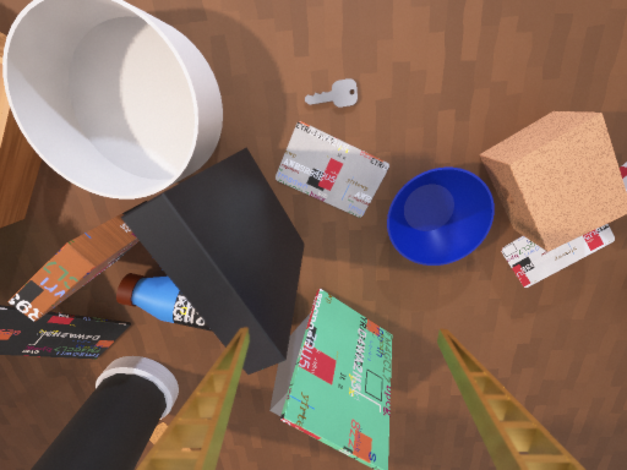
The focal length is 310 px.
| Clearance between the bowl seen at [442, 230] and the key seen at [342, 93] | 7.4 cm |
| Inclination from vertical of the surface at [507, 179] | 0° |
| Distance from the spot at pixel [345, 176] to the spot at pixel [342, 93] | 6.6 cm |
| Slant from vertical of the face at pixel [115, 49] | 90° |
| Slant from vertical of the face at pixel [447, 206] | 88° |
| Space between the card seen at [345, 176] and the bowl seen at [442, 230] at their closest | 2.1 cm |
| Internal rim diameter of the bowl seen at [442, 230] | 8.1 cm |
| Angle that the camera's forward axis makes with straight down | 23° |
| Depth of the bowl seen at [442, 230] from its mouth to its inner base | 2.9 cm |
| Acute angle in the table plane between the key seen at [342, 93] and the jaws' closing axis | 9° |
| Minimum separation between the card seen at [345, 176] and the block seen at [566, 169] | 7.4 cm |
